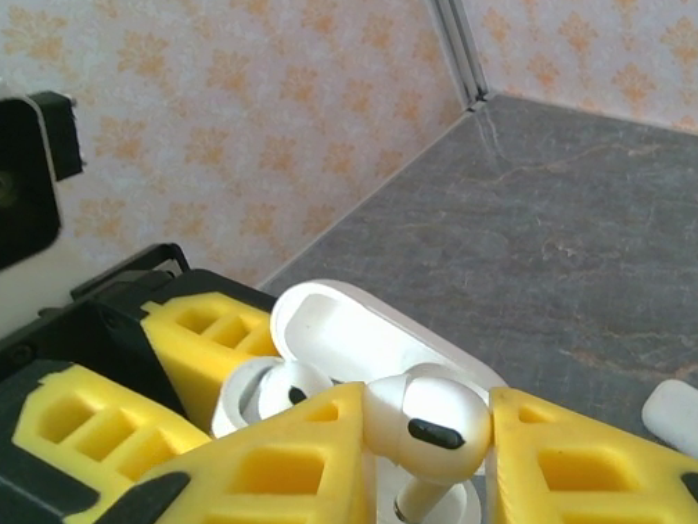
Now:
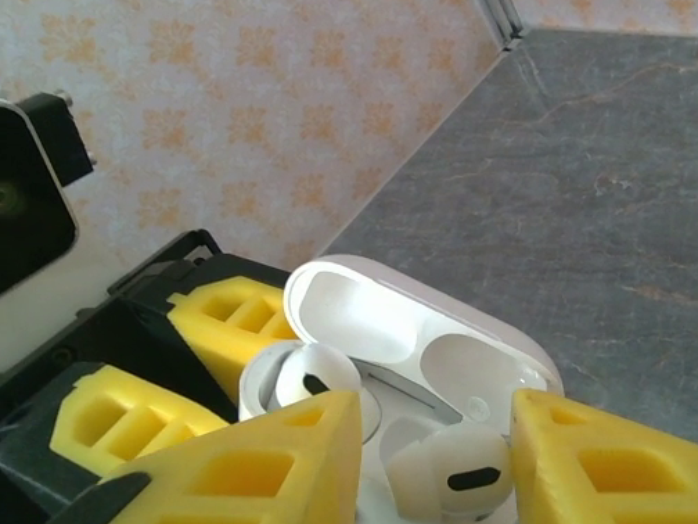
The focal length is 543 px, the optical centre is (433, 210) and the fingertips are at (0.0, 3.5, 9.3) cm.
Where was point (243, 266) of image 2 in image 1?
[219, 283]
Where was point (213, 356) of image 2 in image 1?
[183, 368]
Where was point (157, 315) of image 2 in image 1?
[129, 321]
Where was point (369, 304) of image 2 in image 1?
[345, 330]
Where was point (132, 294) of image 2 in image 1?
[104, 298]
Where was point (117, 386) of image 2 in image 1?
[87, 386]
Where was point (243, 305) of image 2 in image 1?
[218, 320]
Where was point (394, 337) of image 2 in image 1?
[367, 366]
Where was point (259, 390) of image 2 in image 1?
[239, 401]
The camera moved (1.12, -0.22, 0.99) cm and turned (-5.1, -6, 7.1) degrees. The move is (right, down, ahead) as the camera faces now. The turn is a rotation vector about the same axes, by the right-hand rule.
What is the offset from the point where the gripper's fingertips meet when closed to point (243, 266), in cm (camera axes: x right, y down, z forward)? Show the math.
In image 1: (219, 283)
Lens distortion: small
With the camera's turn undone = (219, 283) rotated by (5.1, 6, -7.1) degrees = (291, 254)
Shift in x = 291 - 243 = 48 px
Pixels from centre = 291 - 433 = -142 px
Depth = (focal length * move right - pixels from centre * move ahead) / shift = (543 * 1.12 - (-142) * 0.99) / 48 = (608.16 - (-140.58)) / 48 = 748.74 / 48 = 15.6 cm
Right of the camera = (x - centre x) * depth / focal length = (243 - 433) * 15.6 / 543 = -5.5 cm
Down from the camera = (y - centre y) * depth / focal length = (266 - 210) * 15.6 / 543 = 1.6 cm
Offset = (right, down, depth) - fingertips = (-5.5, 1.6, 15.6) - (0.0, 3.5, 9.3) = (-5.5, -1.9, 6.3) cm
Is that point where the fingertips would close? no
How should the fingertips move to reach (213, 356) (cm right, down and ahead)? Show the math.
In image 1: (183, 368)
Lens distortion: small
With the camera's turn undone = (183, 368) rotated by (5.1, 6, -7.1) degrees = (271, 336)
Shift in x = 271 - 213 = 58 px
Pixels from centre = 271 - 433 = -162 px
Depth = (focal length * move right - pixels from centre * move ahead) / shift = (543 * 1.12 - (-162) * 0.99) / 58 = (608.16 - (-160.38)) / 58 = 768.54 / 58 = 13.3 cm
Right of the camera = (x - centre x) * depth / focal length = (213 - 433) * 13.3 / 543 = -5.4 cm
Down from the camera = (y - centre y) * depth / focal length = (356 - 210) * 13.3 / 543 = 3.6 cm
Offset = (right, down, depth) - fingertips = (-5.4, 3.6, 13.3) - (0.0, 3.5, 9.3) = (-5.4, 0.1, 4.0) cm
Is that point where the fingertips would close? no
